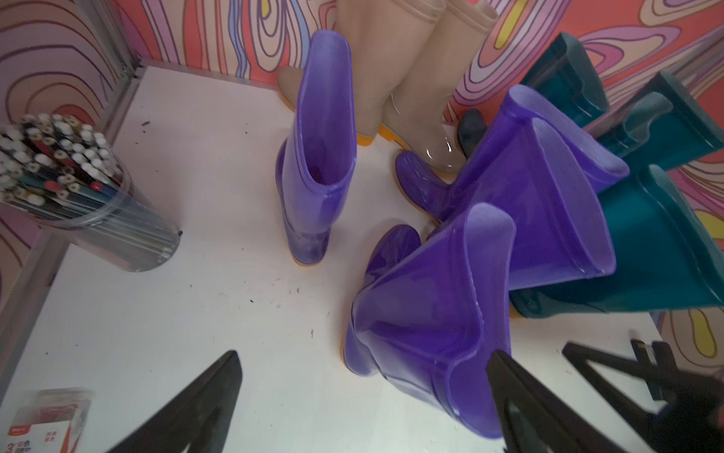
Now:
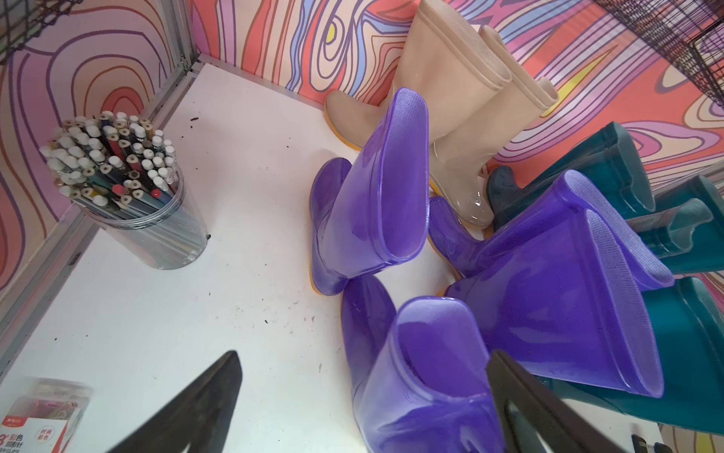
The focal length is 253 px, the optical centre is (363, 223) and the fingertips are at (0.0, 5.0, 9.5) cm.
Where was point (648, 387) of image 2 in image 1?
[600, 266]
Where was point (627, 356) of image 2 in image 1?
[579, 243]
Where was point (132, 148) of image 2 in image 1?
[59, 144]
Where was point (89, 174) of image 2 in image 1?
[18, 176]
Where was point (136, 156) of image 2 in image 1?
[65, 151]
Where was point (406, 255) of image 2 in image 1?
[336, 182]
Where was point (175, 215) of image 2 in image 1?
[129, 210]
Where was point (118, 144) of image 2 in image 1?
[42, 142]
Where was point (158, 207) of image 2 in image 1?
[104, 201]
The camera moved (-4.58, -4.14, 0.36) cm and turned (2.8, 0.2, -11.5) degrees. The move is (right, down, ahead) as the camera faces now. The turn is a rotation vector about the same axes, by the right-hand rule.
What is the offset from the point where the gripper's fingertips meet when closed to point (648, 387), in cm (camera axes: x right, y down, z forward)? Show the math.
Same point in image 1: (600, 266)
Lens distortion: small
Without the rotation = (600, 266) rotated by (-2.8, -0.2, 11.5) degrees = (587, 326)
Disparity in x = 587 - 648 = -61 px
Pixels from centre = 587 - 363 = 224 px
Depth = (focal length * move right - pixels from centre * move ahead) / disparity = (253 * (-4.58) - 224 * 0.36) / (-61) = (-1158.74 - 80.64) / (-61) = -1239.38 / (-61) = 20.3 cm
Right of the camera ~ 23.0 cm
Down from the camera ~ 12.4 cm
Offset = (right, down, depth) - fingertips = (23.0, 12.4, 20.3) - (0.0, 5.0, 9.5) = (23.0, 7.4, 10.8) cm
Would closing now pinch that exact spot? no
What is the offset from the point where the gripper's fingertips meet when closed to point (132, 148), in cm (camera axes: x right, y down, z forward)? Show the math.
Same point in image 1: (59, 144)
Lens distortion: small
Without the rotation = (59, 144) rotated by (-2.8, -0.2, 11.5) degrees = (83, 99)
Disparity in x = 83 - 132 = -49 px
Pixels from centre = 83 - 363 = -280 px
Depth = (focal length * move right - pixels from centre * move ahead) / disparity = (253 * (-4.58) - (-280) * 0.36) / (-49) = (-1158.74 - (-100.8)) / (-49) = -1057.94 / (-49) = 21.6 cm
Right of the camera ~ -19.7 cm
Down from the camera ~ -6.0 cm
Offset = (right, down, depth) - fingertips = (-19.7, -6.0, 21.6) - (0.0, 5.0, 9.5) = (-19.7, -11.0, 12.1) cm
Would closing now pinch that exact spot? no
